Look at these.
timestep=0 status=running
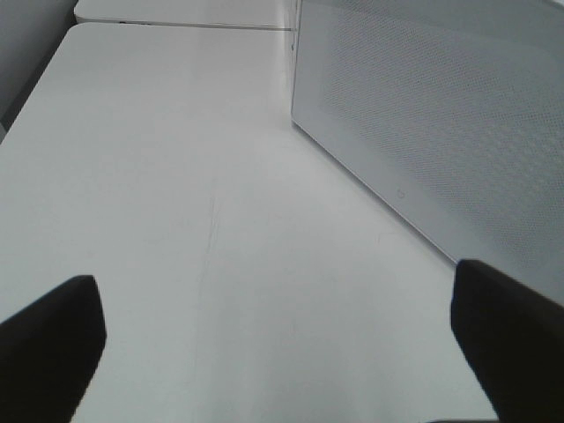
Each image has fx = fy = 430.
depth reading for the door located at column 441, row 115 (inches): 13.8
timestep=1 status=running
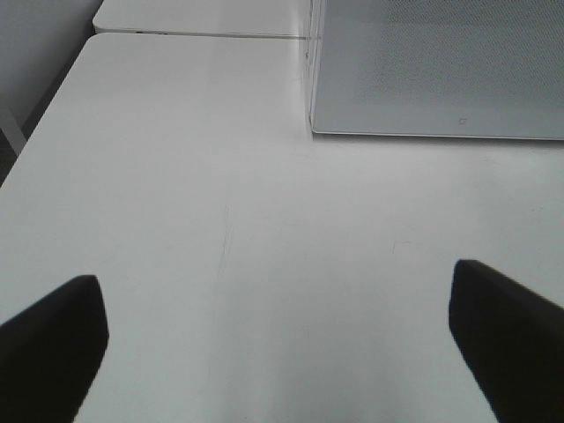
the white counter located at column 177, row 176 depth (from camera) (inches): 19.5
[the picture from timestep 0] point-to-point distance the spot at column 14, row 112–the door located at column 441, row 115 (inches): 22.3
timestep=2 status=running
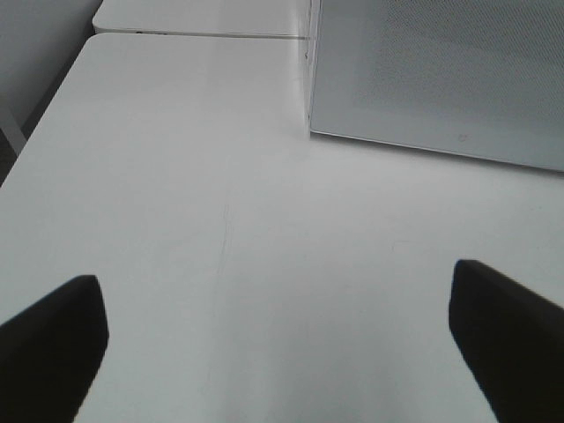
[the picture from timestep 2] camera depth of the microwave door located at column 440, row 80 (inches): 17.5
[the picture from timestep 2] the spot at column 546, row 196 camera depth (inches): 18.7
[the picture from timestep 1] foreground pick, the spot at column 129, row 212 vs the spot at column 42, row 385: spot at column 42, row 385
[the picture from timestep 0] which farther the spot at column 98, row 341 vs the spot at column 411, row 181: spot at column 411, row 181
